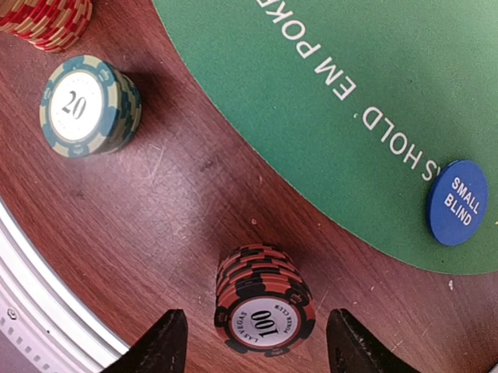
- Tell me how to nudge the arm so it's aiming right at the blue marker disc at (x=457, y=206). [m] Round it. Use signs: + is right and up.
= 0.11, 0.03
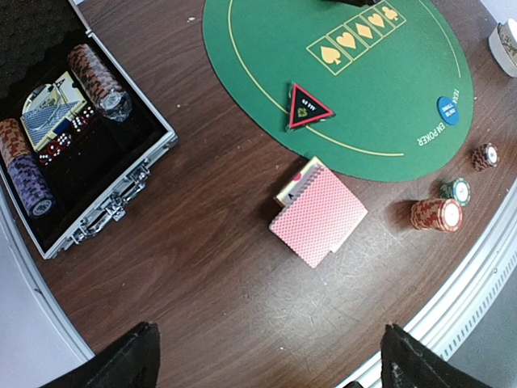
- Tell me how to nudge the arm so it's aiming right at the black-red triangle. [m] Round it. Count right and up as positive.
= 0.05, 0.06
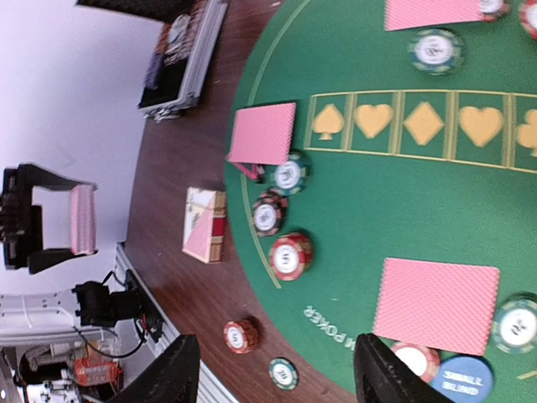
- Tell me how to nudge the arm so it's aiming right at the blue marker disc at (x=465, y=379). [m] Round it. Use signs: + is right and up.
= 0.14, -0.09
